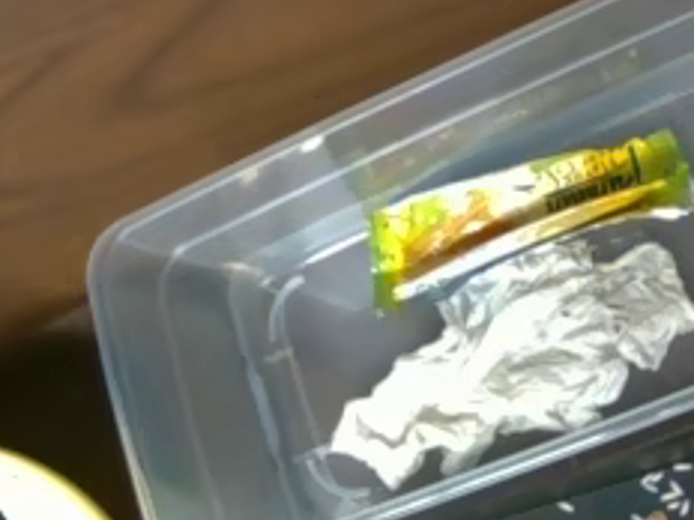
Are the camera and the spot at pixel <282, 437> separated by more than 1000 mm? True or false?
False.
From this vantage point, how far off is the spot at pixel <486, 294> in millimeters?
384 mm.
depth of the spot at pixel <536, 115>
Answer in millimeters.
396 mm.
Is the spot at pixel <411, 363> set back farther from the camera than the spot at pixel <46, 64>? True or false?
False.
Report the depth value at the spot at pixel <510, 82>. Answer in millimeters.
383 mm.
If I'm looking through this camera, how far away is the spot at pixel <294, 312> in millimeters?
437 mm.
